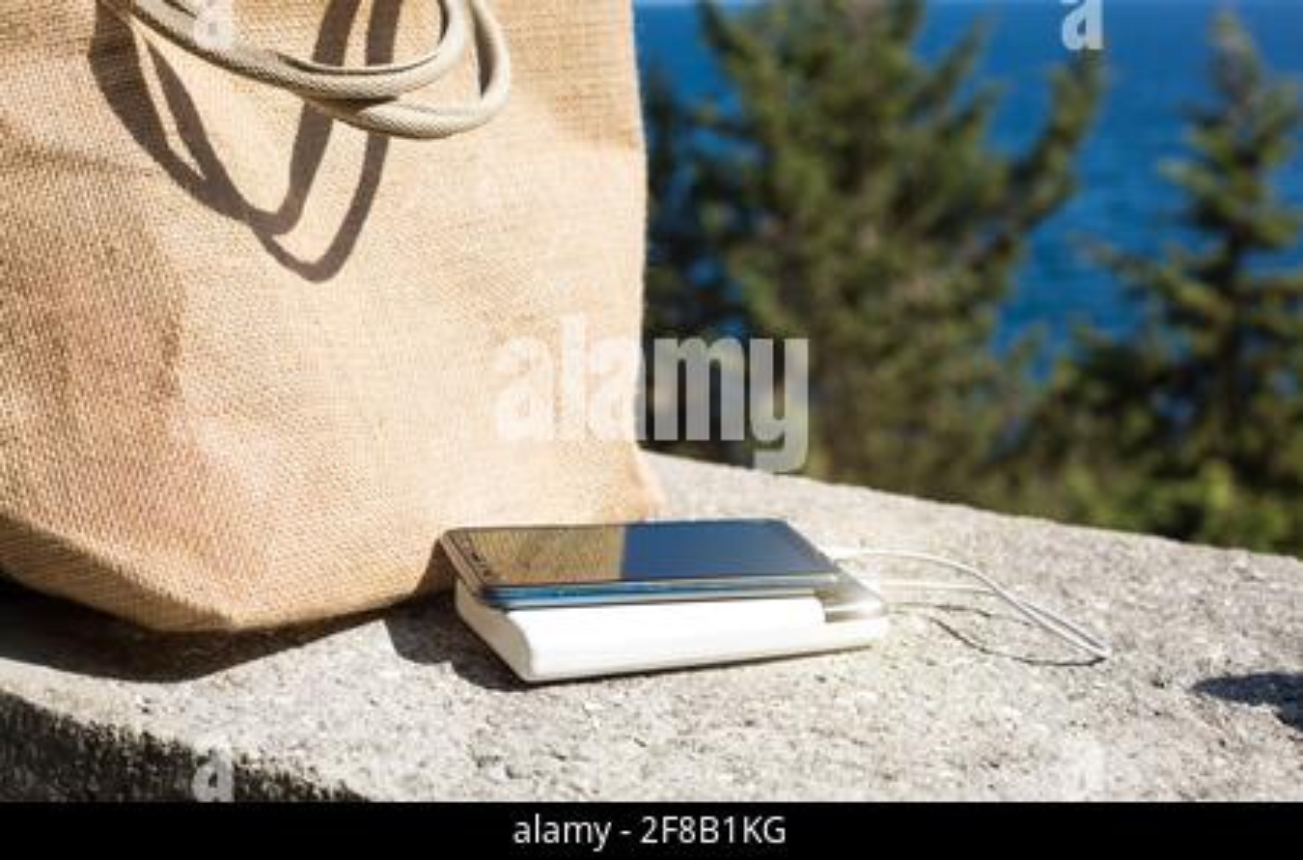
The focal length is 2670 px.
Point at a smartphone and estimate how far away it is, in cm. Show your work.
Pixel: (638, 563)
Endpoints: (453, 563), (832, 563)
Size in pixels = 832 - 453 = 379 px
True size ≈ 14.2 cm
Depth = focal length * true size / size in pixels = 2670 * 14.2 / 379 = 100.0 cm
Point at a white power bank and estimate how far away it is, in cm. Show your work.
Pixel: (673, 632)
Endpoints: (485, 641), (884, 621)
Size in pixels = sqrt((884 - 485)^2 + (641 - 621)^2) = 400 px
True size ≈ 14.5 cm
Depth = focal length * true size / size in pixels = 2670 * 14.5 / 400 = 96.8 cm
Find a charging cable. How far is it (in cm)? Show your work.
Pixel: (983, 589)
Endpoints: (829, 548), (1110, 650)
Size in pixels = sqrt((1110 - 829)^2 + (650 - 548)^2) = 299 px
True size ≈ 11.5 cm
Depth = focal length * true size / size in pixels = 2670 * 11.5 / 299 = 102.7 cm
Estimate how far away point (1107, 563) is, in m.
1.12
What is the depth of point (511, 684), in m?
0.96
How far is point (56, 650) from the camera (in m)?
0.98
